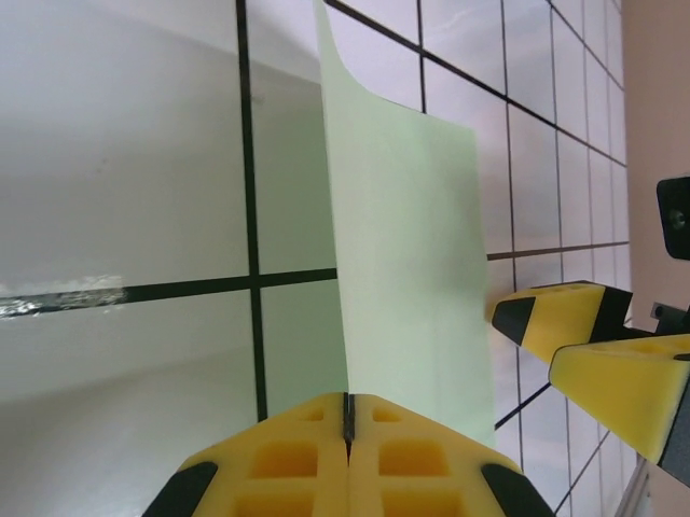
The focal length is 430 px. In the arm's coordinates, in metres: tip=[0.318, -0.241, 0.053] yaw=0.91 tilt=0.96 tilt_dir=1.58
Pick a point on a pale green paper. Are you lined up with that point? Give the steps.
Pale green paper: pixel (411, 255)
Going straight down, the gripper lands at: (234, 386)
Gap right in the image ≈ 0.089 m
Gap up in the image ≈ 0.044 m
Image right, in the arm's axes = (cos(yaw), sin(yaw)) = (cos(0.91), sin(0.91)) = (0.614, 0.790)
Image up, in the arm's axes = (-sin(yaw), cos(yaw)) = (-0.790, 0.614)
Move = gap right · image right + gap up · image up = 0.089 · (0.614, 0.790) + 0.044 · (-0.790, 0.614) = (0.020, 0.097) m
New position = tip + move = (0.318, -0.241) + (0.020, 0.097) = (0.338, -0.144) m
Distance to move = √(0.020² + 0.097²) = 0.099 m
Lined up (within 0.02 m)? 0.099 ≥ 0.02, so no
